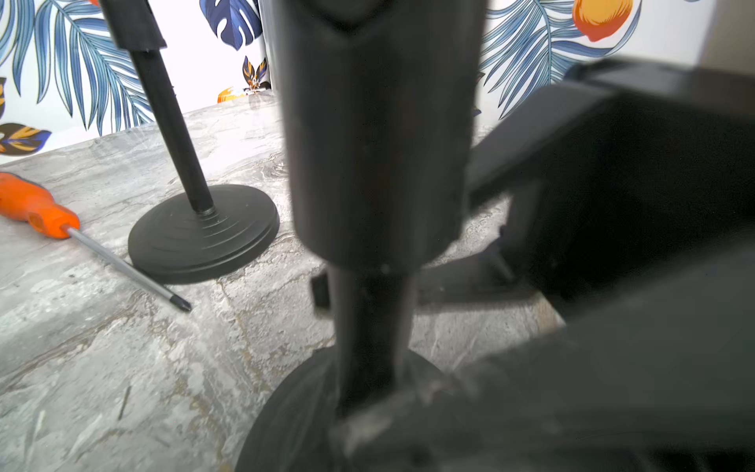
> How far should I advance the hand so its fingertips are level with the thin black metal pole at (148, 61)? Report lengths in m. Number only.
0.116
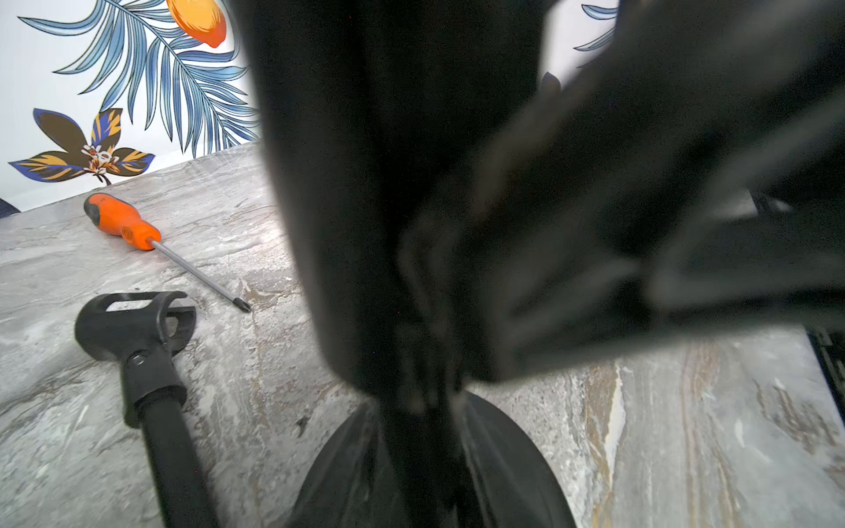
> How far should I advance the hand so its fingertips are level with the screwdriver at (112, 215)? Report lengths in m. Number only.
0.200
